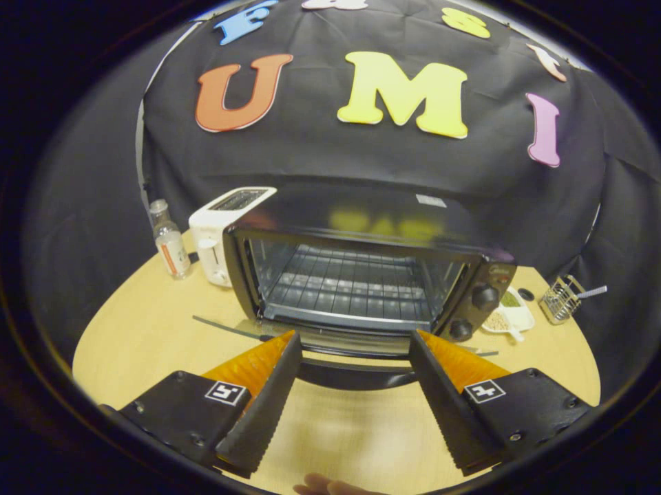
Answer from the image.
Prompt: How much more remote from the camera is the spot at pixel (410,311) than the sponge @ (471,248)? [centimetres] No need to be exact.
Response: sponge not found

